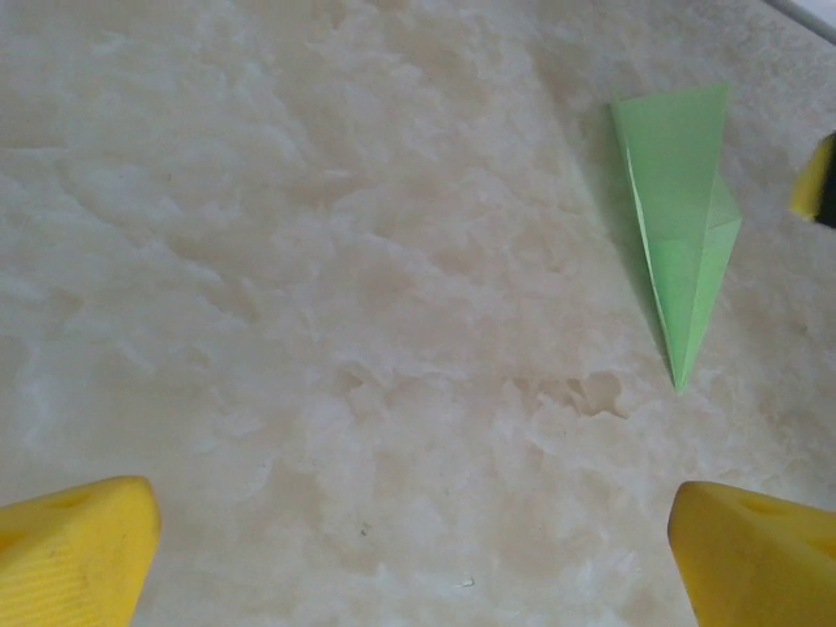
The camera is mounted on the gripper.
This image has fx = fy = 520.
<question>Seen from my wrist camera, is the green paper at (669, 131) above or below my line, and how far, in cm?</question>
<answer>The gripper-frame vertical offset from the gripper line to the green paper comes out to 3.5 centimeters up.</answer>
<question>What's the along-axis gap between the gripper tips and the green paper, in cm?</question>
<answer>The approach depth from the fingertips to the green paper is about 28.6 centimeters.</answer>
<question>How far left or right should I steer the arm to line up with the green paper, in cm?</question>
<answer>The side-to-side move that centers the gripper on the green paper is 16.7 centimeters to the right.</answer>
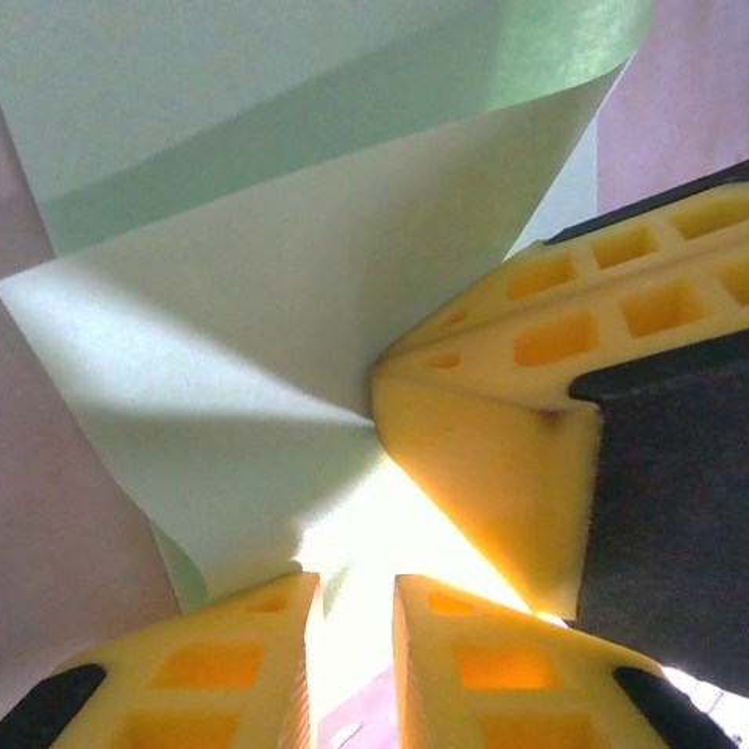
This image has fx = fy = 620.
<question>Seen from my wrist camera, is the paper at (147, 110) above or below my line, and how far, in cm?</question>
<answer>The gripper-frame vertical offset from the gripper line to the paper at (147, 110) comes out to 6.9 centimeters up.</answer>
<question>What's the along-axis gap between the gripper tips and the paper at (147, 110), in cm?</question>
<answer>The approach depth from the fingertips to the paper at (147, 110) is about 0.5 centimeters.</answer>
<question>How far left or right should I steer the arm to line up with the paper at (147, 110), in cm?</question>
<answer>The side-to-side move that centers the gripper on the paper at (147, 110) is 2.4 centimeters to the left.</answer>
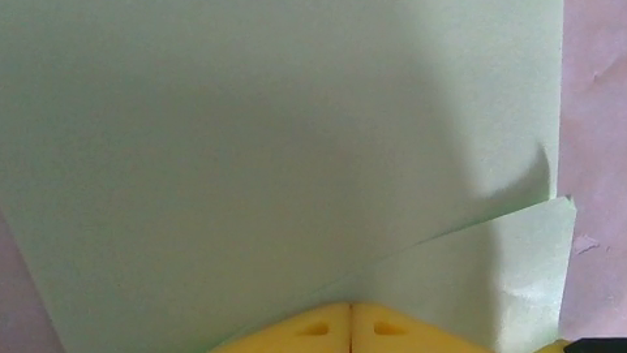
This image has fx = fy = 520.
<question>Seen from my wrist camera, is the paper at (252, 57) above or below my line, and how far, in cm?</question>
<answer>The gripper-frame vertical offset from the gripper line to the paper at (252, 57) comes out to 5.1 centimeters up.</answer>
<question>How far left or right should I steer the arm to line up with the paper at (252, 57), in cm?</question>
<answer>The side-to-side move that centers the gripper on the paper at (252, 57) is 1.4 centimeters to the left.</answer>
